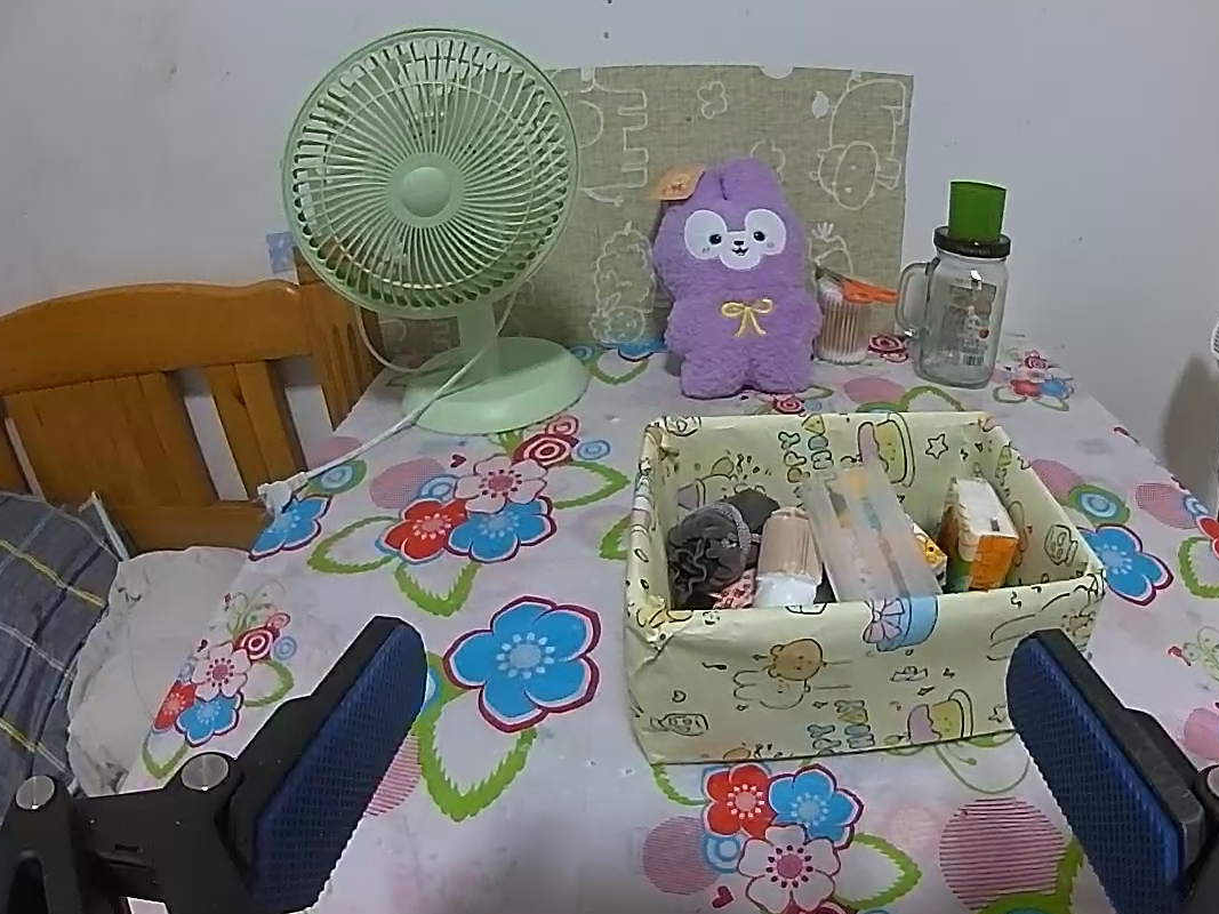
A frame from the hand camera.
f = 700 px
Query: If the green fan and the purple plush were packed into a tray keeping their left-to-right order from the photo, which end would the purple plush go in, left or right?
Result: right
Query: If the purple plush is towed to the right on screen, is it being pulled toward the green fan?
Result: no
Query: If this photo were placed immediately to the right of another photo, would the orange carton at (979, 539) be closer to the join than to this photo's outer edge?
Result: no
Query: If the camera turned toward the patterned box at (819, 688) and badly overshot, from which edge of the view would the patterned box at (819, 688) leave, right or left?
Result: left
